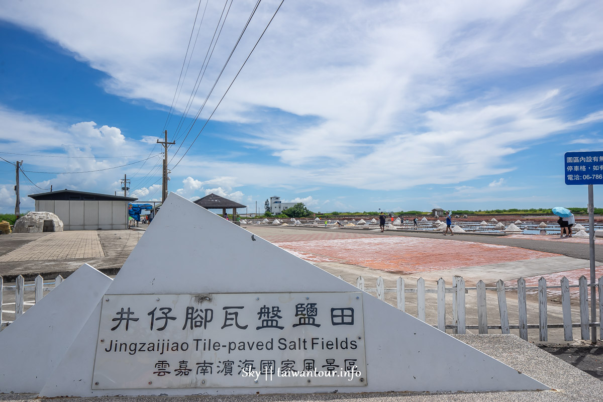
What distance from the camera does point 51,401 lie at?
2605mm

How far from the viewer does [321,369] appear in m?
2.73

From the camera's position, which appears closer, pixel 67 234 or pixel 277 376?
pixel 277 376

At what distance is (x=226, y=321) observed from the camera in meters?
2.82

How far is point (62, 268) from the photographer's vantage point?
8422 millimetres

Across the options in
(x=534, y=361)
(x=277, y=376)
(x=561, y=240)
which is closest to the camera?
(x=277, y=376)

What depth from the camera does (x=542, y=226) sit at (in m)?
28.2

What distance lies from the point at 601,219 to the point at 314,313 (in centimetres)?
5500

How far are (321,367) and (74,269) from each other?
805 centimetres

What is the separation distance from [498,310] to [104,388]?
19.7 feet

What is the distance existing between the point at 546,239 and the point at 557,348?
58.1 ft

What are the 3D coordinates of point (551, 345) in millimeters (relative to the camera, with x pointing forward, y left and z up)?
(4160, -3091, -1789)

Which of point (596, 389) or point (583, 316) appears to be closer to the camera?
point (596, 389)

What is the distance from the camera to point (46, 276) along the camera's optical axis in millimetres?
7703

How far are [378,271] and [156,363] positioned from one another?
804 cm

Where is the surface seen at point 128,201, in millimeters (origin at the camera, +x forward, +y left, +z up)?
(30797, 15766, -69)

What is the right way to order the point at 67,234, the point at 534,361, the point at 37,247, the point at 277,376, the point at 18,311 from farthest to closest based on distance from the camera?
1. the point at 67,234
2. the point at 37,247
3. the point at 18,311
4. the point at 534,361
5. the point at 277,376

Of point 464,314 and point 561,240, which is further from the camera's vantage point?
point 561,240

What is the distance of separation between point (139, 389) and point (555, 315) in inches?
246

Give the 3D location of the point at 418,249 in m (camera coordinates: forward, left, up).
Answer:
(14.98, -5.19, -2.18)

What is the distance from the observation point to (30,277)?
7.70 metres

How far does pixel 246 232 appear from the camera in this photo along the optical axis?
118 inches

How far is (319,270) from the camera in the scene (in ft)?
9.59
